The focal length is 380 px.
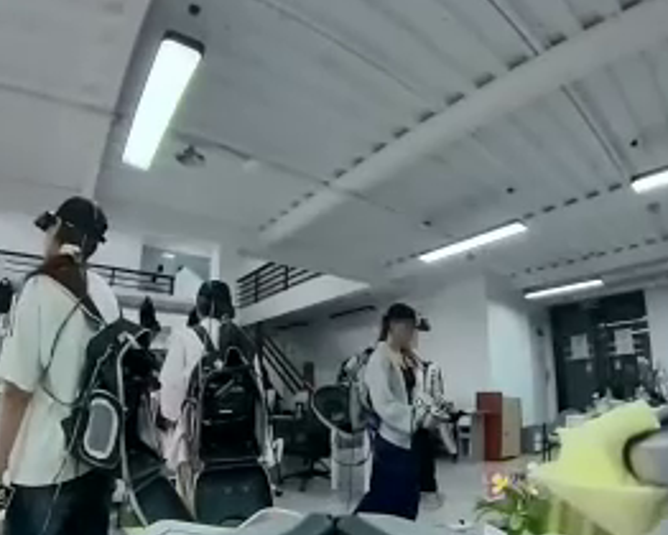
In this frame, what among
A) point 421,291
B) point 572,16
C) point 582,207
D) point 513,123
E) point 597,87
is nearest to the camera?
point 572,16

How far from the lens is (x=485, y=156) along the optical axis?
3.076 m

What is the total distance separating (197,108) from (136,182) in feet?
3.991

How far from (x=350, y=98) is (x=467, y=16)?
0.900 meters

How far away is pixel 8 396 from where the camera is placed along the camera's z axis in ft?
2.642

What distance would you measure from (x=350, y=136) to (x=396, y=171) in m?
0.453

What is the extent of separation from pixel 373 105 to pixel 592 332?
4.698m

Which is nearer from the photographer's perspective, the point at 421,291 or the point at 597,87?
the point at 597,87

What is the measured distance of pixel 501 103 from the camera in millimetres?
2252

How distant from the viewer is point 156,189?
11.440 ft

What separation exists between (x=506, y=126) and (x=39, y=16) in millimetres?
3013

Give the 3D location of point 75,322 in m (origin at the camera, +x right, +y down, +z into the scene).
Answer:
(-0.710, 0.133, 0.936)

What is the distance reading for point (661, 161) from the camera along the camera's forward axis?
2.849 m

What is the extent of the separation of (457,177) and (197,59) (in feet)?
7.987

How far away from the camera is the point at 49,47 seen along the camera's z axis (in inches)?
71.16

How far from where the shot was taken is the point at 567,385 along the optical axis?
494.4 centimetres

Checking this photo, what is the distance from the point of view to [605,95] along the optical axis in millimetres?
2282

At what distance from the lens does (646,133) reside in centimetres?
256.0

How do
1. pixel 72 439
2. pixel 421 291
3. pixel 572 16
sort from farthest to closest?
pixel 421 291
pixel 572 16
pixel 72 439

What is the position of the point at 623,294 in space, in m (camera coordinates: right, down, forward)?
(4.214, 0.275, 4.856)

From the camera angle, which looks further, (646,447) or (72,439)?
(72,439)

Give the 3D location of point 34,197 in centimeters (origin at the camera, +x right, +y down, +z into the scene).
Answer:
(-279.2, -73.8, 312.1)
